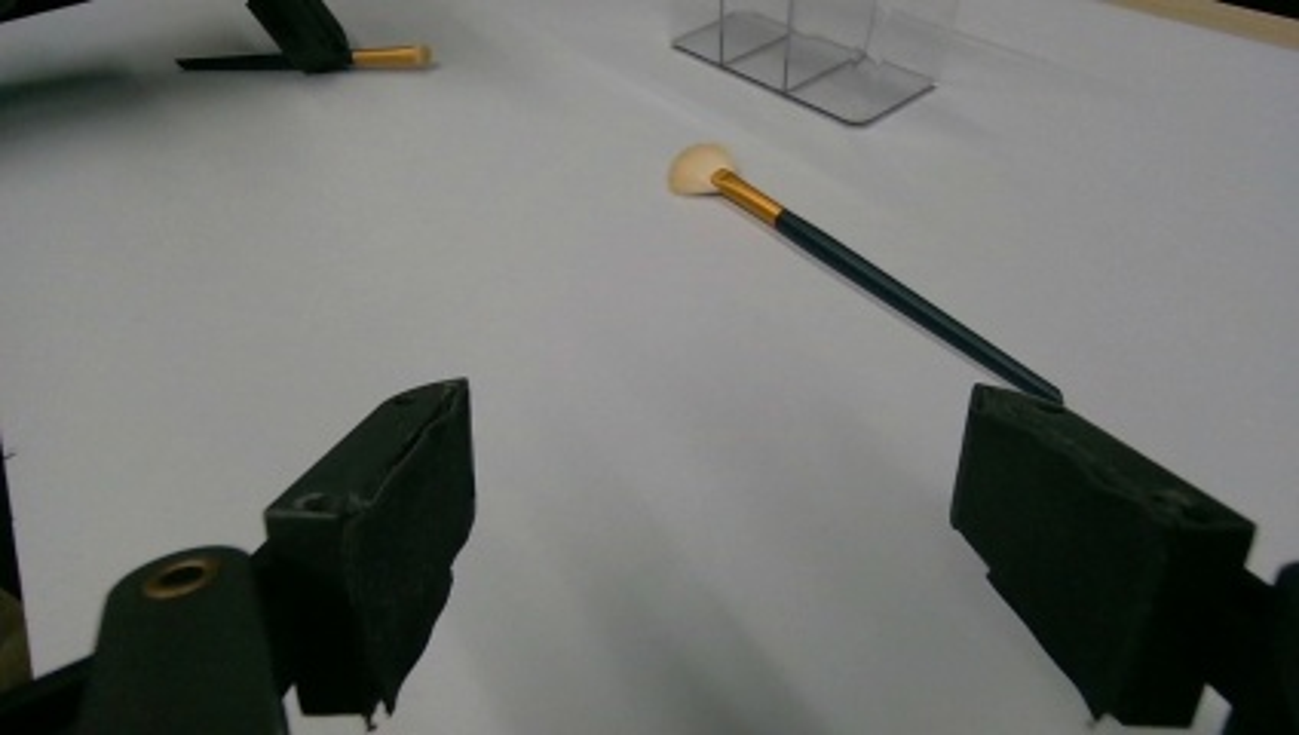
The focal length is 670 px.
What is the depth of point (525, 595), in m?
0.157
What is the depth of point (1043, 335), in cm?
19.7
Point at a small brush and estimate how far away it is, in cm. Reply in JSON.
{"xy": [700, 176], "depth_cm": 25.5}
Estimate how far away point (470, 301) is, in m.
0.229
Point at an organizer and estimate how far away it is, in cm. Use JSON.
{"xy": [847, 53], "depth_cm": 26.5}
